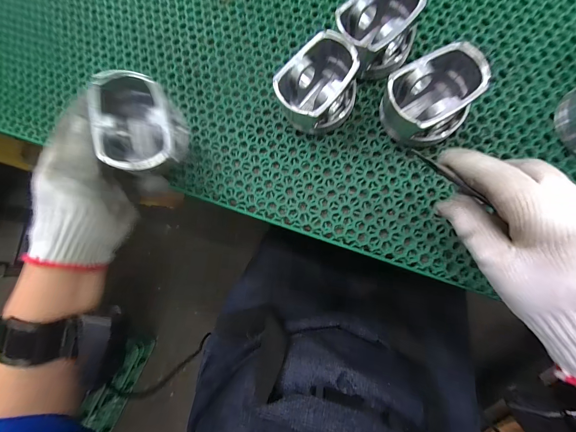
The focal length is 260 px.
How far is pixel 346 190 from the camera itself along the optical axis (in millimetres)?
263

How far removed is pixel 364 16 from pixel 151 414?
122.6 centimetres

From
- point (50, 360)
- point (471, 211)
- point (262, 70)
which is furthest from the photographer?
point (262, 70)

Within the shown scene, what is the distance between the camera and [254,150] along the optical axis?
0.280 m

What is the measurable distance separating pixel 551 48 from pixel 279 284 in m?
0.427

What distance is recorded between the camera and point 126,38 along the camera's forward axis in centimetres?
31.6

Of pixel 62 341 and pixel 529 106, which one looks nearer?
pixel 62 341

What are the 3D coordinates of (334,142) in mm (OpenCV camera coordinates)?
(48, -76, 271)

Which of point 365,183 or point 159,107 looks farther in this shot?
point 365,183

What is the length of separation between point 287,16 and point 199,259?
89.3cm

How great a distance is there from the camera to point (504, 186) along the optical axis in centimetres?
15.7

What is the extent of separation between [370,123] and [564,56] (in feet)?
0.633

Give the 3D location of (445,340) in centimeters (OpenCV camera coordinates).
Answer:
(22.2, 17.5, 36.9)

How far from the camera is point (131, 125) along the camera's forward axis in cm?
24.3

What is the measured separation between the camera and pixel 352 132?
0.270 metres

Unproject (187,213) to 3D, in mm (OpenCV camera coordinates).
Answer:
(-384, -10, 1001)

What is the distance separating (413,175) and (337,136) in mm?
85

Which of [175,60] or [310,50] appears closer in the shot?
[310,50]

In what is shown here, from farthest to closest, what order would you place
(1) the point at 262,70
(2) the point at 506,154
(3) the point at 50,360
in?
(1) the point at 262,70 → (2) the point at 506,154 → (3) the point at 50,360

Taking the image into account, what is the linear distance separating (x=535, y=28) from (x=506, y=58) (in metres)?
0.042

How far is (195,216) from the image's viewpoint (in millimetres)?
1013

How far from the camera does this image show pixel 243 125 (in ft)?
0.940

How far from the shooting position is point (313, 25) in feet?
0.951
